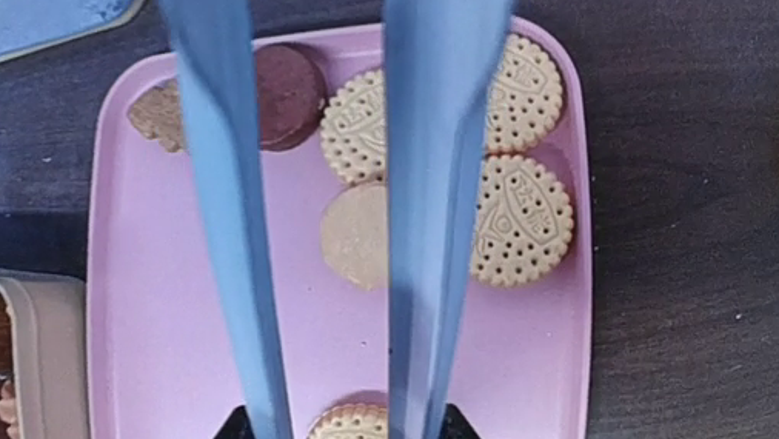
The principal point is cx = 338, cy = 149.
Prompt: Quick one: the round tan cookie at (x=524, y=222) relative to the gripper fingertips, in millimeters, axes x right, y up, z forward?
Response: [64, 29, 83]

